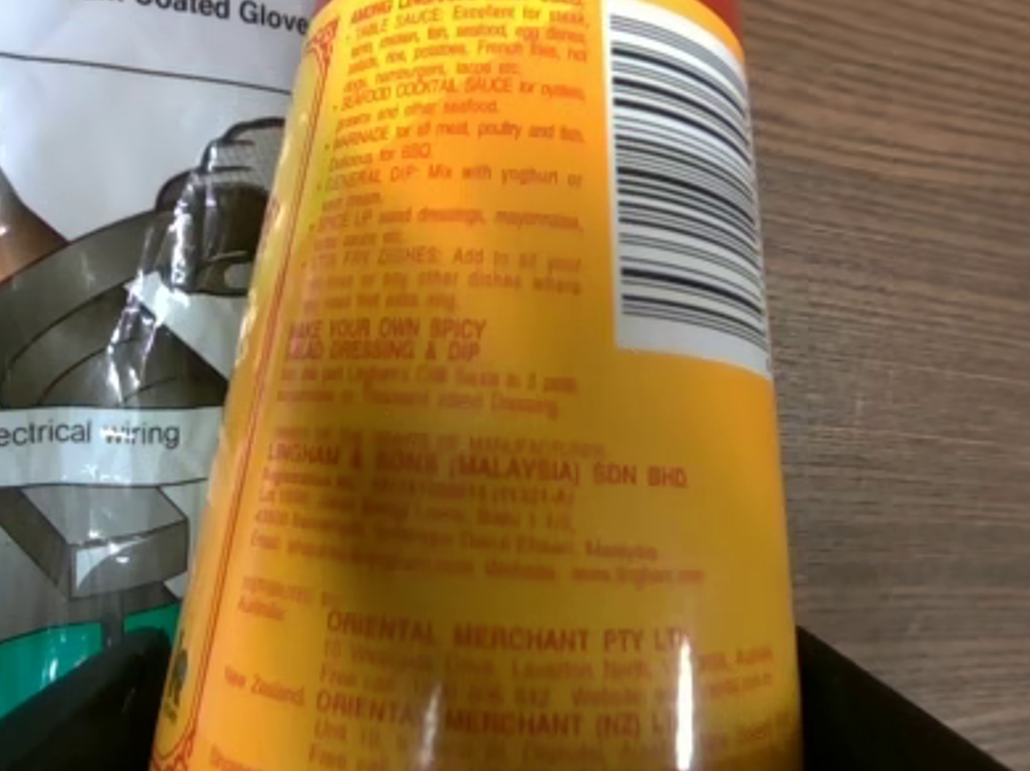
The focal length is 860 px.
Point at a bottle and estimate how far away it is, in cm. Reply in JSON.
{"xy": [484, 664], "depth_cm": 6.2}
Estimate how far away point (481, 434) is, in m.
0.066
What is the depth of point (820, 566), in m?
0.174
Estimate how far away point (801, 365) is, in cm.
16.6
